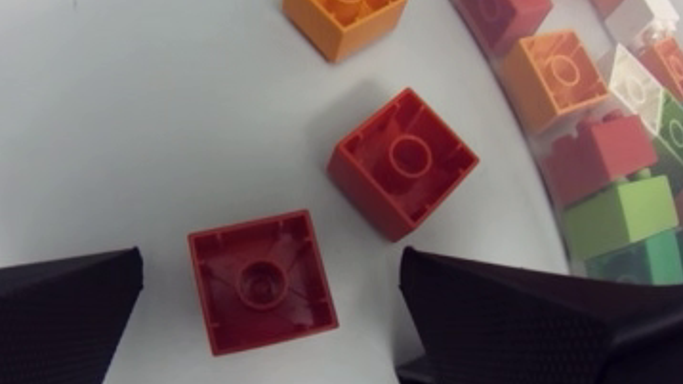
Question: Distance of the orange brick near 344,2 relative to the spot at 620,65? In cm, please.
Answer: Taking depth into account, the spot at 620,65 and the orange brick near 344,2 are 9.2 cm apart.

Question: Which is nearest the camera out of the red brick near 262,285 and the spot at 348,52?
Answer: Between the red brick near 262,285 and the spot at 348,52, the one that comes first in depth is the red brick near 262,285.

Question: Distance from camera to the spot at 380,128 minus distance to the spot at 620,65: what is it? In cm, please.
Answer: With the spot at 620,65 set to zero depth, the spot at 380,128 sits at 3.2 cm.

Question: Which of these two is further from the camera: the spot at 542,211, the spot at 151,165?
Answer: Comparing how far the spot at 542,211 and the spot at 151,165 are from the camera, the farther is the spot at 542,211.

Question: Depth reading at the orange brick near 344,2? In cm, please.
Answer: The estimated depth of the orange brick near 344,2 from the camera is 13.8 cm.

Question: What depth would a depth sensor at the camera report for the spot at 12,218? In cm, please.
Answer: The scene depth at the spot at 12,218 is 11.4 cm.

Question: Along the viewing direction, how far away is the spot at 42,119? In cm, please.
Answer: The z-distance from the camera to the spot at 42,119 is 12.6 cm.

